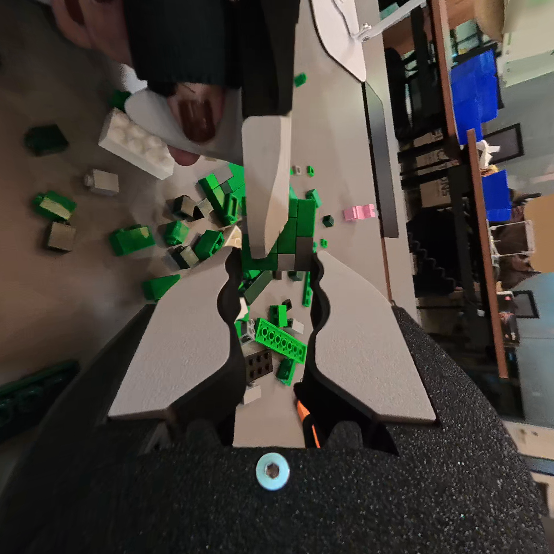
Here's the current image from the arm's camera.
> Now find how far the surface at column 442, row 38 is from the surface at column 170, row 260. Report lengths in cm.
~193 centimeters
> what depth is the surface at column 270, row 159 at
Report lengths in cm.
Maybe 9 centimeters.
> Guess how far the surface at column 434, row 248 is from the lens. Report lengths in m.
It's about 1.55 meters away.
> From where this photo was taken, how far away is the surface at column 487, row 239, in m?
Looks like 1.36 meters.
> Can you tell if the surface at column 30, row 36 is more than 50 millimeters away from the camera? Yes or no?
Yes
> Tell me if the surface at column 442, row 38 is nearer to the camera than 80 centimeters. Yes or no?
No
